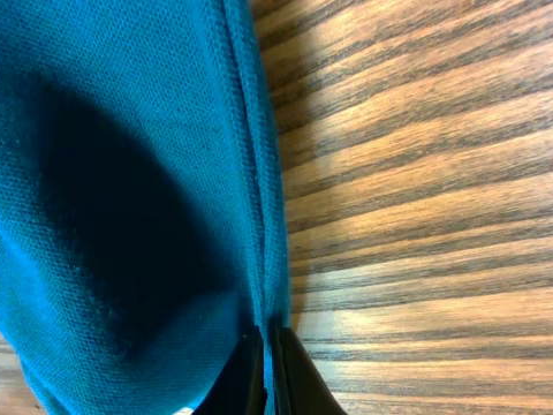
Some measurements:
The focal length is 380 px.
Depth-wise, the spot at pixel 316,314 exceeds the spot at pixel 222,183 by 0.02 m.
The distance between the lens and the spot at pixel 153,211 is 0.10 m.
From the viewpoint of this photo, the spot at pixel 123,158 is 0.10 m away.
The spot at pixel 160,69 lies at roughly 0.08 m from the camera.
